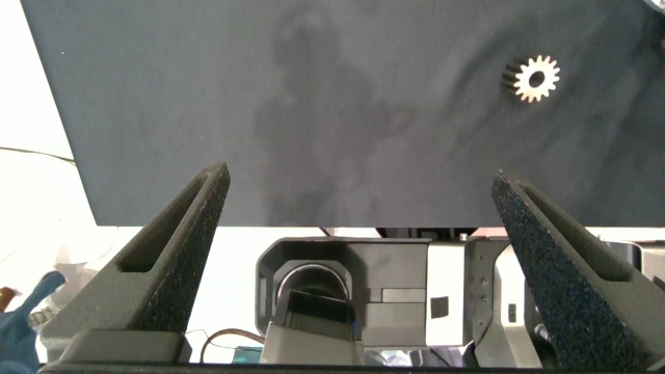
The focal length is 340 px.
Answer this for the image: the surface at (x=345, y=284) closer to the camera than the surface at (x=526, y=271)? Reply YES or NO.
NO
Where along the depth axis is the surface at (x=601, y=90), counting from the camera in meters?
approximately 0.339m
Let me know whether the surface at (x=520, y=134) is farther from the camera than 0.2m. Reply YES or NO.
YES
